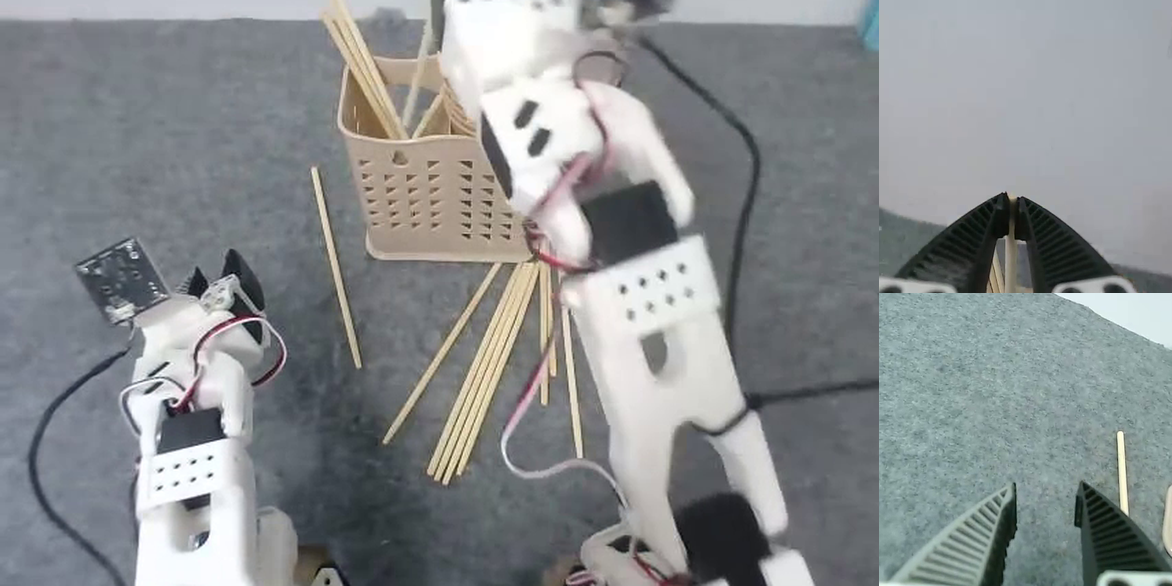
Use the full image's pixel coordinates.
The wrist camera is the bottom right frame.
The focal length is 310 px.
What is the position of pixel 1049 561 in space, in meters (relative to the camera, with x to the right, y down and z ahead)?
(0.016, 0.079, 0.196)

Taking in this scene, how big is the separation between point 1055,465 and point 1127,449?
7.3cm

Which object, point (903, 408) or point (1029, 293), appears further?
point (1029, 293)

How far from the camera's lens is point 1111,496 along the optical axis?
0.771ft

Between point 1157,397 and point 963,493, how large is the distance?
22.5 centimetres

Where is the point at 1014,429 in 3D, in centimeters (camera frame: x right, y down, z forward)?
(-0.9, -0.8, 25.5)

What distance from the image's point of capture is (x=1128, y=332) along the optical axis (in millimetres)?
381

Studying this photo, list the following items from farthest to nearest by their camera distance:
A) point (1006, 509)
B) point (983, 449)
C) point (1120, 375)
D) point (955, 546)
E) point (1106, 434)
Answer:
point (1120, 375), point (1106, 434), point (983, 449), point (1006, 509), point (955, 546)

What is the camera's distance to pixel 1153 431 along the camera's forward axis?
0.286 meters

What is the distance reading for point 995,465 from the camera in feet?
0.758

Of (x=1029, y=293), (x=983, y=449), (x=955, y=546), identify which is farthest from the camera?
(x=1029, y=293)

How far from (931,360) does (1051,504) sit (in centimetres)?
16.8

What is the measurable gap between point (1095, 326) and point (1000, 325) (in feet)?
0.395

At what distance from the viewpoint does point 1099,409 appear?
289 millimetres

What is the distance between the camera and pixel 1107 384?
31.3 centimetres

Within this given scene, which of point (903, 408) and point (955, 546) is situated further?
point (903, 408)

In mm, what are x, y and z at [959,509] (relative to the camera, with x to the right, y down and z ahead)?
(-43, 46, 206)

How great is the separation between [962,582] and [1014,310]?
1.092 ft

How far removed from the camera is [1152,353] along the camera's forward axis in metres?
0.365

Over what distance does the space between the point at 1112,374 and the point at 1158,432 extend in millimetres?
81

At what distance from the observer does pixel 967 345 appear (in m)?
0.305

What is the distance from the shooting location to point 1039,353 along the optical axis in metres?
0.321

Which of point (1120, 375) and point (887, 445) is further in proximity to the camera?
point (1120, 375)
